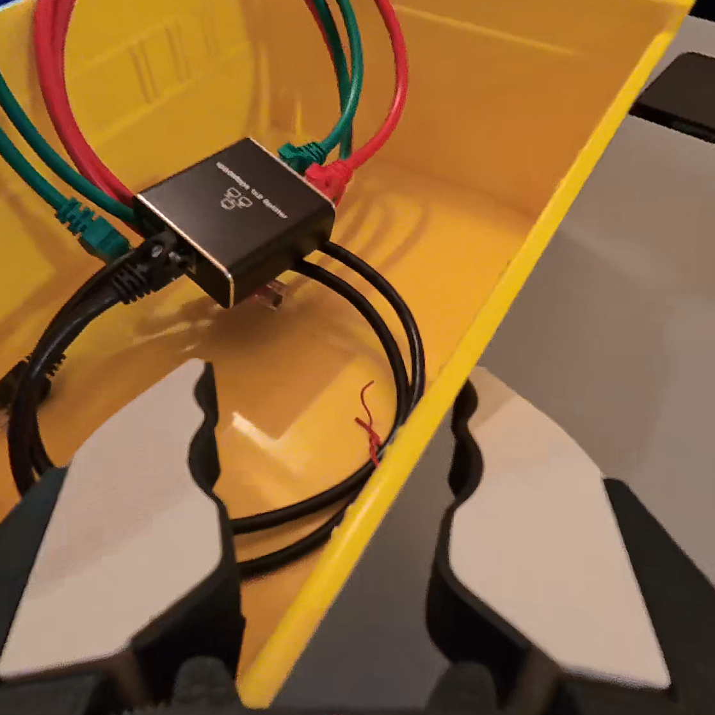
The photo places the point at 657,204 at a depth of 0.305 meters.
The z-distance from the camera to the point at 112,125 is 0.236 meters.
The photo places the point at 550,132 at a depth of 0.253 meters.
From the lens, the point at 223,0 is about 0.261 meters away.
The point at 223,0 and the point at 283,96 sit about 0.053 meters from each other.
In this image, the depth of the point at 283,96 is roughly 0.301 meters.
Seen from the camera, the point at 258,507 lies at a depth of 0.182 meters.
